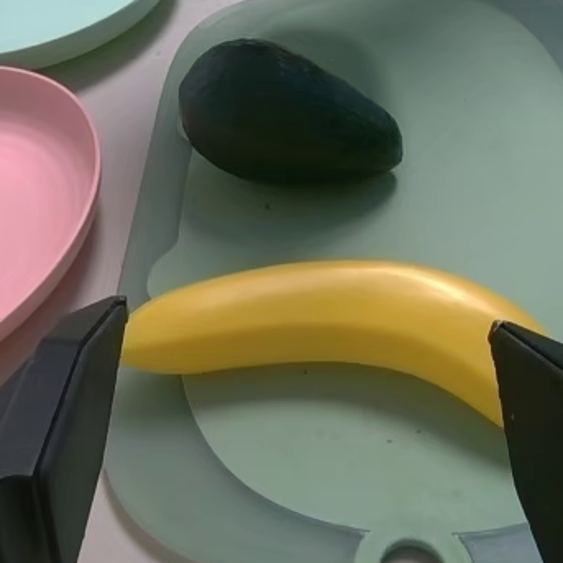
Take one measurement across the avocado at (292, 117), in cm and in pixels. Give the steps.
True span ≈ 4.9 cm
Endpoints: (261, 181), (318, 66)
Apparent span = √((318 − 261)² + (181 − 66)²) = 128 px
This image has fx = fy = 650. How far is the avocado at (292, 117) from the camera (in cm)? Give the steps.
Distance from the camera = focal length × true span ÷ apparent span = 650 × 4.9 ÷ 128 = 24.9 cm
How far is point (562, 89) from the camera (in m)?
0.283
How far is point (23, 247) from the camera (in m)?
0.274
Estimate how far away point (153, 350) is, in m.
0.204
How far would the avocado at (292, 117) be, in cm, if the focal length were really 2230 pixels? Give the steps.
Distance from the camera = focal length × true span ÷ apparent span = 2230 × 4.9 ÷ 128 = 85.4 cm
